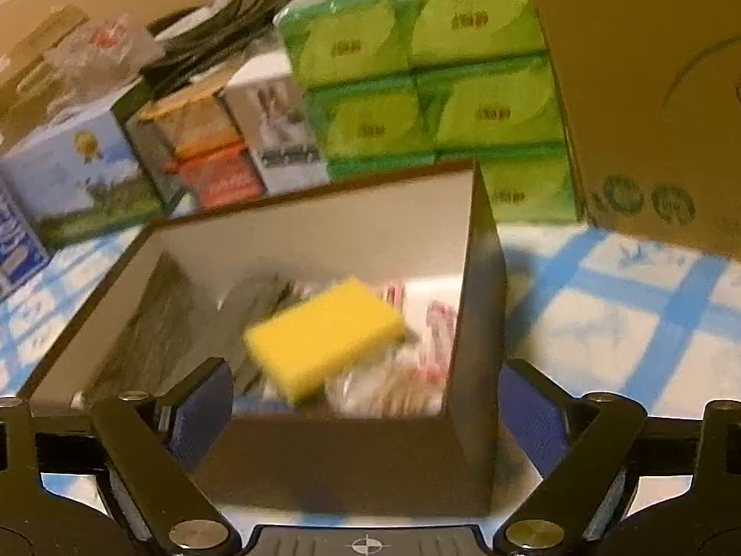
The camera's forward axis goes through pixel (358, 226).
camera frame is x right, y up, z backward. where is the sponge, in centimetres? (-3.3, -8.2, -43.9)
